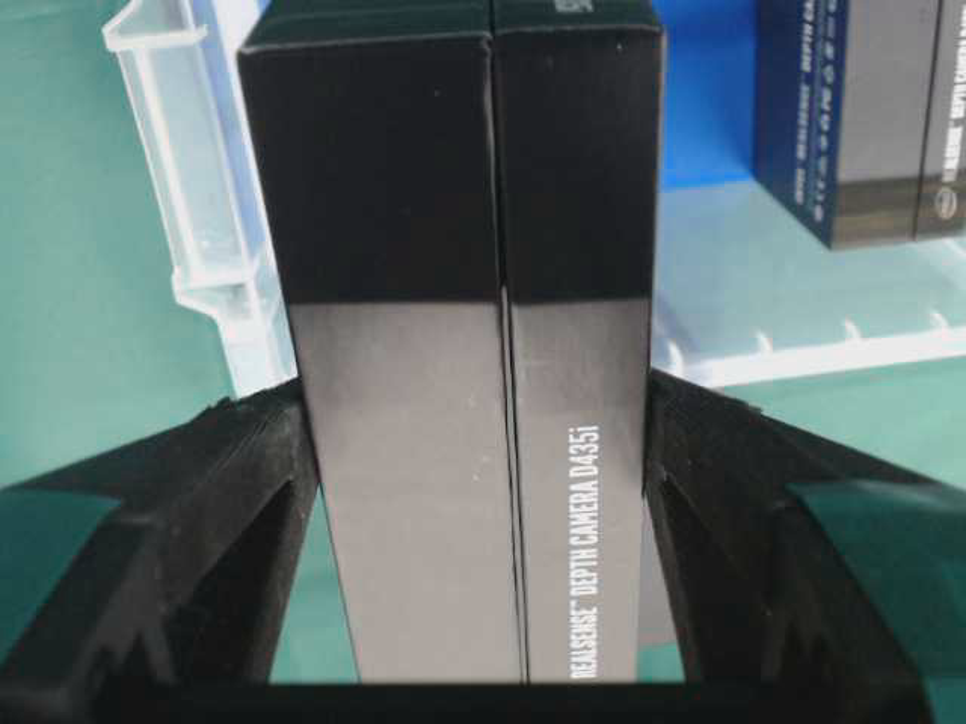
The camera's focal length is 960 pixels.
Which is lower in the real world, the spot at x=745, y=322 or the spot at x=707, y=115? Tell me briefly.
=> It's the spot at x=707, y=115.
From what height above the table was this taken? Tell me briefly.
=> The camera is at 429 millimeters.
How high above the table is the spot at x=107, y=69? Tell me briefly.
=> It's 0 millimeters up.
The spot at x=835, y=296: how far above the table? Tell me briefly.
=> It's 118 millimeters up.
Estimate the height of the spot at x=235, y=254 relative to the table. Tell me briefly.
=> It's 158 millimeters up.
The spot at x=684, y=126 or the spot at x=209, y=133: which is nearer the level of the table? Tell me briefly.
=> It's the spot at x=684, y=126.
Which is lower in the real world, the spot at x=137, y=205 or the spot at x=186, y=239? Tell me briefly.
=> It's the spot at x=137, y=205.
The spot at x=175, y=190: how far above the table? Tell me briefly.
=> It's 156 millimeters up.
